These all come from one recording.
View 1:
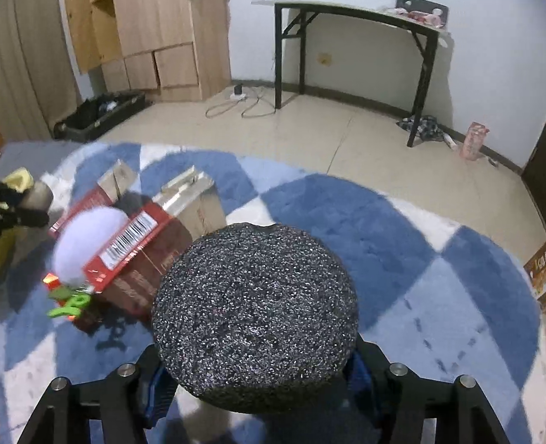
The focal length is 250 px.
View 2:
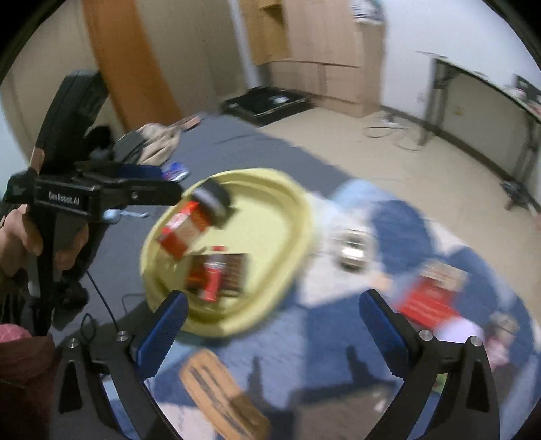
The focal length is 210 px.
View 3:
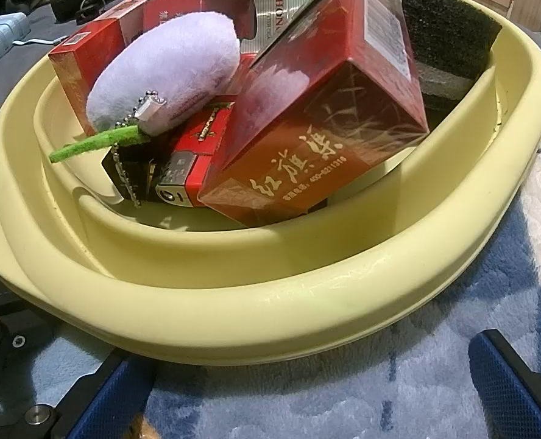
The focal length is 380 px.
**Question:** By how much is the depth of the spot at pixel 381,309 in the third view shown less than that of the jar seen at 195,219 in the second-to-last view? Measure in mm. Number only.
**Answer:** 255

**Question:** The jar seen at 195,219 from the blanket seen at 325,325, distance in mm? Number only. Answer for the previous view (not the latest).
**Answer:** 249

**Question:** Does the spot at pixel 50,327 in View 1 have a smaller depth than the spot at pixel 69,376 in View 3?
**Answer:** Nope.

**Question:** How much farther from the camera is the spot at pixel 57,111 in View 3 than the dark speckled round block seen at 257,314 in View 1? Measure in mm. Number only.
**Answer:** 95

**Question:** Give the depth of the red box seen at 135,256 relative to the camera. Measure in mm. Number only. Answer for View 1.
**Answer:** 109

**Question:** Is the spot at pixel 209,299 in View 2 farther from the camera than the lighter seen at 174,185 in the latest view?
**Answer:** Yep.

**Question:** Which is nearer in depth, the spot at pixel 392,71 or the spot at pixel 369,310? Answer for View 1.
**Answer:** spot at pixel 369,310

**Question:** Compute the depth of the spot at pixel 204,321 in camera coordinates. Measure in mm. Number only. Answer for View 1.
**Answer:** 68

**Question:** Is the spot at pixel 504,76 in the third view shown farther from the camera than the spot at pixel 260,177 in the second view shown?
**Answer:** Nope.

